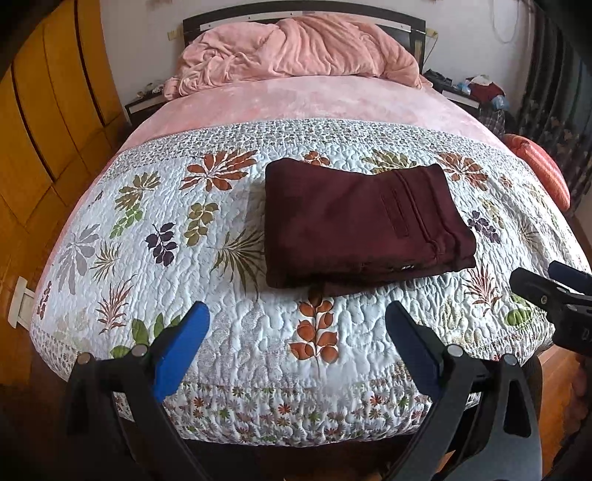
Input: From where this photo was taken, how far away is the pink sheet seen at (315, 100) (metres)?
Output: 0.723 m
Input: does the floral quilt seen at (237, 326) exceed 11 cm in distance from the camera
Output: yes
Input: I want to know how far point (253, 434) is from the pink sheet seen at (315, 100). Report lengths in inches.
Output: 36.5 in
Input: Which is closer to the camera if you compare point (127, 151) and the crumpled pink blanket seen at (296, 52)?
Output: point (127, 151)
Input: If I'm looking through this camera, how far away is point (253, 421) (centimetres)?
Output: 19.3 cm
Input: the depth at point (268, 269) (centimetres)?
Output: 26.5 cm
